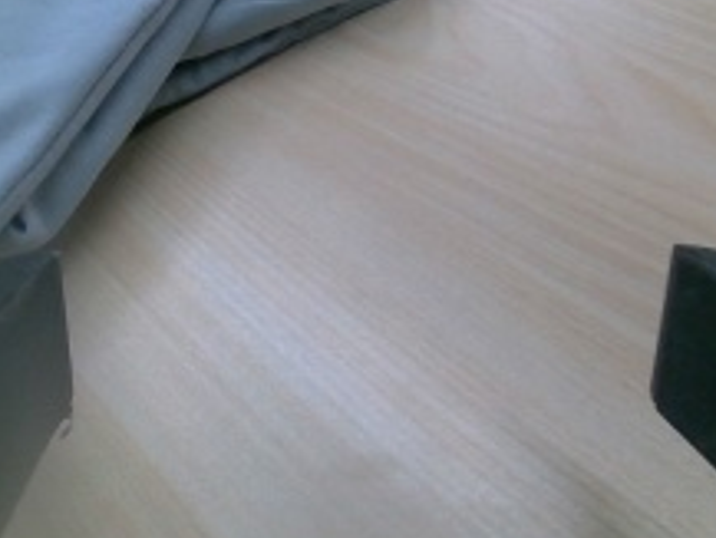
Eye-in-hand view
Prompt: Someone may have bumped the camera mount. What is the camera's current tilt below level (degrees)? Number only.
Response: 54

